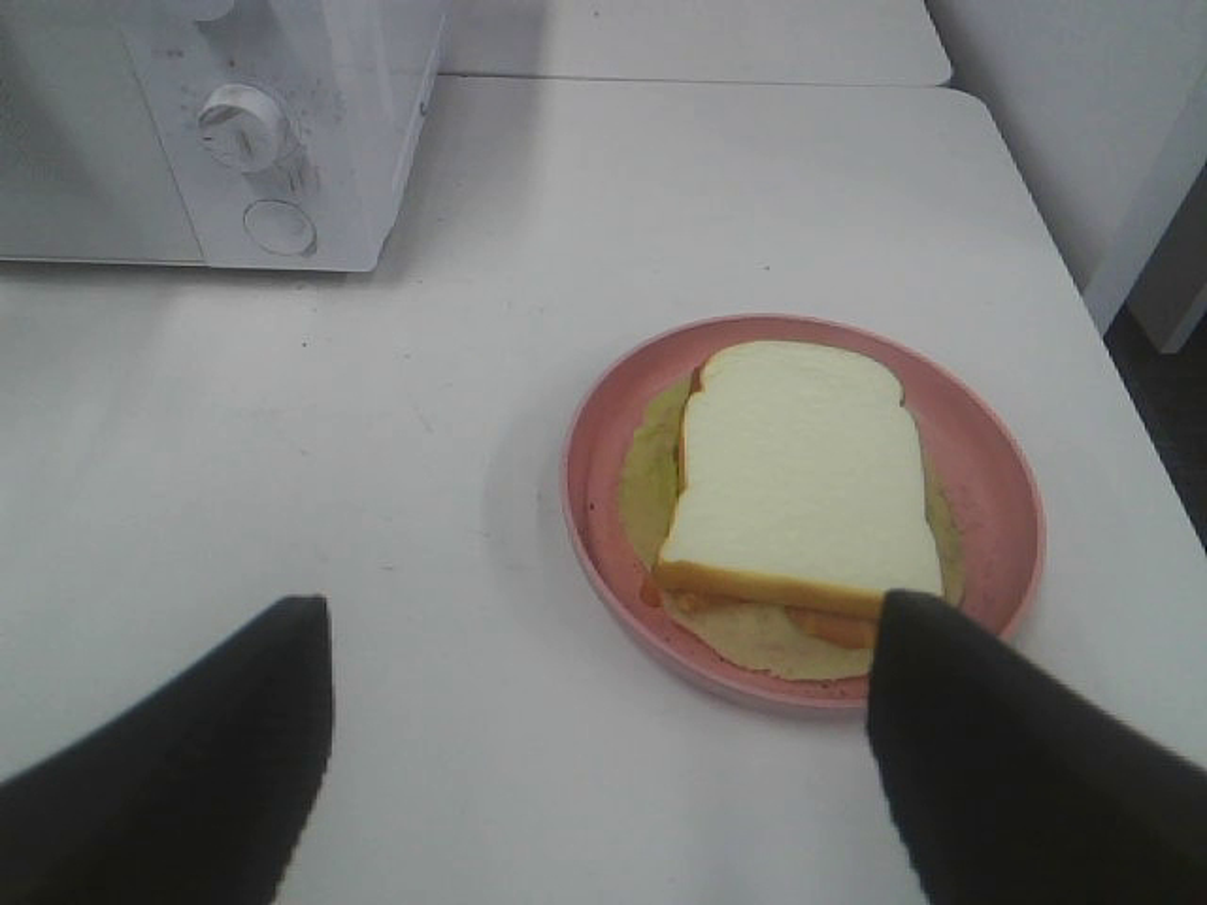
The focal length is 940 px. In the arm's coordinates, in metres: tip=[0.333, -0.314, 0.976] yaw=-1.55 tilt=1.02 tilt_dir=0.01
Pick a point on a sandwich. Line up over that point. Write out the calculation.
Sandwich: pixel (802, 491)
Spot straight below the gripper: below the image
Error right in the image ≈ 0.089 m
Error up in the image ≈ 0.155 m
Image right, in the arm's axes = (cos(yaw), sin(yaw)) = (cos(-1.55), sin(-1.55)) = (0.021, -1.000)
Image up, in the arm's axes = (-sin(yaw), cos(yaw)) = (1.000, 0.021)
Move = error right × image right + error up × image up = 0.089 × (0.021, -1.000) + 0.155 × (1.000, 0.021) = (0.157, -0.086) m
New position = tip + move = (0.333, -0.314) + (0.157, -0.086) = (0.490, -0.400) m
Distance to move = √(0.157² + (-0.086)²) = 0.179 m
Lined up already (within 0.02 m)? 0.179 ≥ 0.02, so no
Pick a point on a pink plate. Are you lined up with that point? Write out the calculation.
Pink plate: pixel (604, 498)
Spot straight below the gripper: below the image
Error right in the image ≈ 0.012 m
Error up in the image ≈ 0.175 m
Image right, in the arm's axes = (cos(yaw), sin(yaw)) = (cos(-1.55), sin(-1.55)) = (0.021, -1.000)
Image up, in the arm's axes = (-sin(yaw), cos(yaw)) = (1.000, 0.021)
Move = error right × image right + error up × image up = 0.012 × (0.021, -1.000) + 0.175 × (1.000, 0.021) = (0.175, -0.008) m
New position = tip + move = (0.333, -0.314) + (0.175, -0.008) = (0.508, -0.322) m
Distance to move = √(0.175² + (-0.008)²) = 0.175 m
Lined up (within 0.02 m)? 0.175 ≥ 0.02, so no
